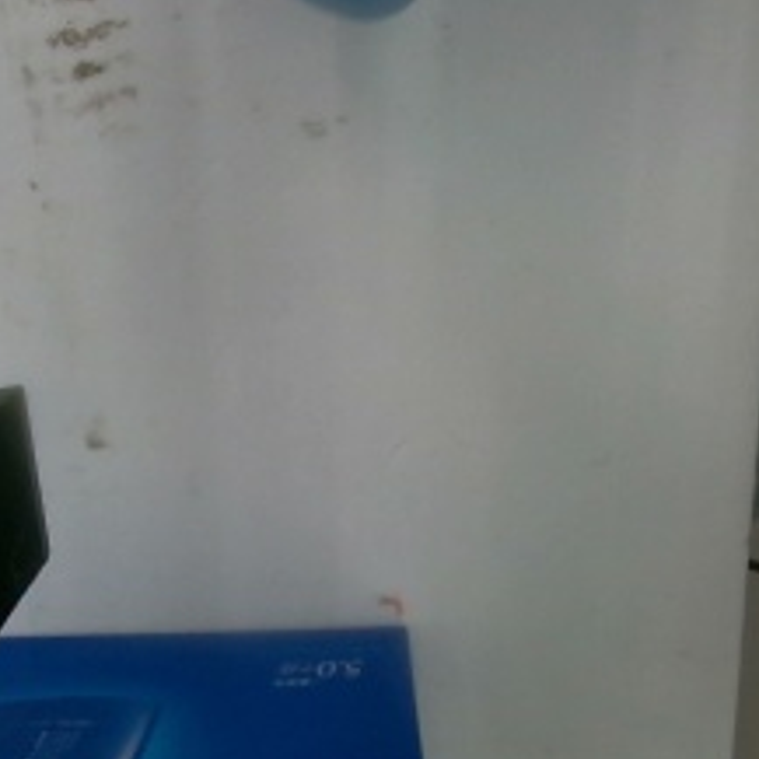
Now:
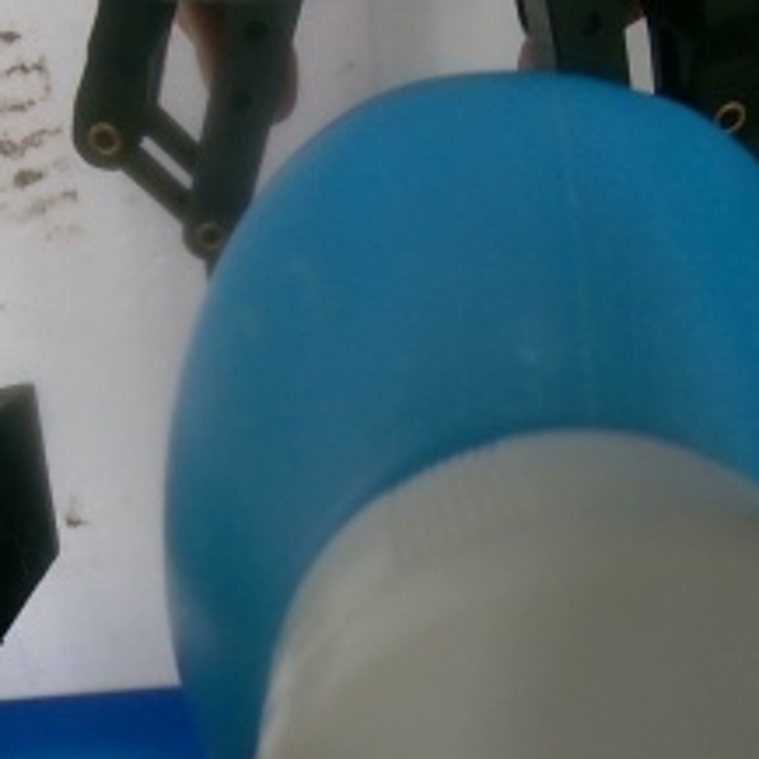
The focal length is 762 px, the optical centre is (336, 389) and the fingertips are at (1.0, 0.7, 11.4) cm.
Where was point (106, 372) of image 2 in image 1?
[147, 282]
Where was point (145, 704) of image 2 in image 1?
[160, 649]
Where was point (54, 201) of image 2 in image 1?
[112, 97]
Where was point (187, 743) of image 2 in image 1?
[202, 685]
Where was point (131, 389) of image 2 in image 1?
[170, 302]
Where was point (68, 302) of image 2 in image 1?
[115, 205]
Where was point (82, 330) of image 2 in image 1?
[126, 235]
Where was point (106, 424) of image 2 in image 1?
[140, 338]
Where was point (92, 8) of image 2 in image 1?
out of view
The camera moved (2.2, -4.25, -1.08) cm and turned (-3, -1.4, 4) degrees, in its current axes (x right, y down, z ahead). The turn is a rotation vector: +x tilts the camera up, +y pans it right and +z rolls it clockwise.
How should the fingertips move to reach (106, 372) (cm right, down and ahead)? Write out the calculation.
Match in image 1: (147, 282)
Lens distortion: small
Without the rotation = (147, 282) rotated by (3, 1.4, -4) degrees = (157, 255)
Shift in y = 255 - 372 = -117 px
Pixels from centre = 255 - 389 = -134 px
Depth = (focal length · move down - pixels from centre · move ahead) / shift = (762 · (-4.25) - (-134) · (-1.08)) / (-117) = (-3238.5 - 144.72) / (-117) = -3383.22 / (-117) = 28.9 cm
Right of the camera = (x - centre x) · depth / focal length = (106 - 336) · 28.9 / 762 = -8.7 cm
Down from the camera = (y - centre y) · depth / focal length = (372 - 389) · 28.9 / 762 = -0.6 cm
Offset = (right, down, depth) - fingertips = (-8.7, -0.6, 28.9) - (1.0, 0.7, 11.4) = (-9.7, -1.3, 17.5) cm
Between the fingers? no
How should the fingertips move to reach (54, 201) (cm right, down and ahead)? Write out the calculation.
Match in image 1: (112, 97)
Lens distortion: small
Without the rotation = (112, 97) rotated by (3, 1.4, -4) degrees = (106, 69)
Shift in y = 69 - 201 = -132 px
Pixels from centre = 69 - 389 = -320 px
Depth = (focal length · move down - pixels from centre · move ahead) / shift = (762 · (-4.25) - (-320) · (-1.08)) / (-132) = (-3238.5 - 345.6) / (-132) = -3584.1 / (-132) = 27.2 cm
Right of the camera = (x - centre x) · depth / focal length = (54 - 336) · 27.2 / 762 = -10.1 cm
Down from the camera = (y - centre y) · depth / focal length = (201 - 389) · 27.2 / 762 = -6.7 cm
Offset = (right, down, depth) - fingertips = (-10.1, -6.7, 27.2) - (1.0, 0.7, 11.4) = (-11.1, -7.4, 15.8) cm
Between the fingers? no
